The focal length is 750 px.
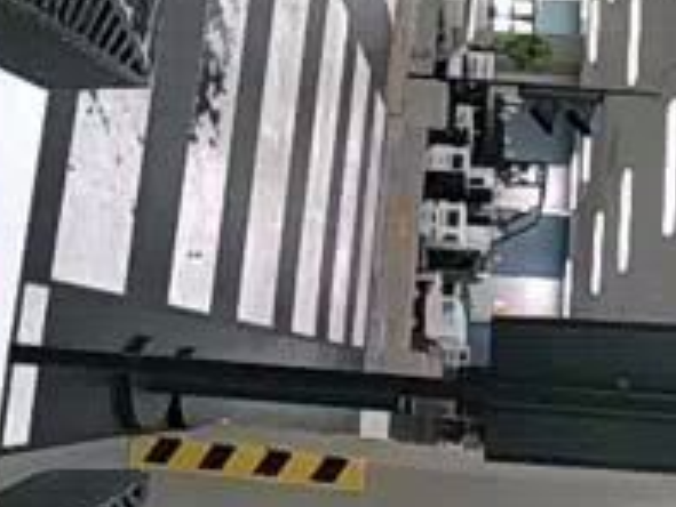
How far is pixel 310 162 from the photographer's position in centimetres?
455.5

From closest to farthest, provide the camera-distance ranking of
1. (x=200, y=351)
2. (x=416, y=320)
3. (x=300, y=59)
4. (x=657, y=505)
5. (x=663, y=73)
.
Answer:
(x=657, y=505) → (x=200, y=351) → (x=300, y=59) → (x=663, y=73) → (x=416, y=320)

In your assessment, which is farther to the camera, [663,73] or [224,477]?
[663,73]

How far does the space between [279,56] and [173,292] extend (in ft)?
5.110

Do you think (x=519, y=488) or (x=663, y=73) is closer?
(x=519, y=488)

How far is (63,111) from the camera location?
6.843 ft

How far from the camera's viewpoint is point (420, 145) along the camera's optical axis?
8.021m

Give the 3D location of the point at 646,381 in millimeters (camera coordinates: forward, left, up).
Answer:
(1584, -685, -285)

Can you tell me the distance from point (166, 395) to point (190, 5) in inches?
56.01

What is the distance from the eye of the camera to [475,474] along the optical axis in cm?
231.9

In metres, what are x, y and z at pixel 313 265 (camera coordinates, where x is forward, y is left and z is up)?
(4.790, 0.141, -0.078)

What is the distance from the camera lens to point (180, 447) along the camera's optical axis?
2.543 metres

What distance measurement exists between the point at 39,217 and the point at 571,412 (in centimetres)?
142.1

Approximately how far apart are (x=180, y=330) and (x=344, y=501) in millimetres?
958

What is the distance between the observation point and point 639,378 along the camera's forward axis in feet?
5.218

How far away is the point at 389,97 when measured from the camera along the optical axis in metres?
7.079

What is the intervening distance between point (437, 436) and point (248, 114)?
9975mm

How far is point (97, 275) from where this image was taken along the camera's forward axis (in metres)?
2.307

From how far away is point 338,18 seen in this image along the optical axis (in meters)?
4.963

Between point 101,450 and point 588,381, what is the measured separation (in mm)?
1551

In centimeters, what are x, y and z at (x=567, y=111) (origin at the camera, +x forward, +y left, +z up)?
(718.3, -226.7, 140.5)

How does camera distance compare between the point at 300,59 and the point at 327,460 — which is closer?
the point at 327,460

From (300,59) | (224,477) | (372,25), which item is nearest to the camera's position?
(224,477)
